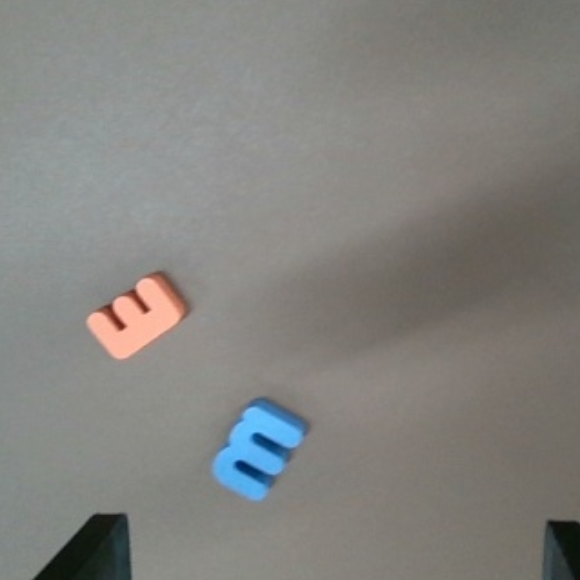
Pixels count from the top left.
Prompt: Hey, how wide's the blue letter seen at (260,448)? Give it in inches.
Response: About 1.0 in.

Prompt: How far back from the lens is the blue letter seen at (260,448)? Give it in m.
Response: About 0.270 m.

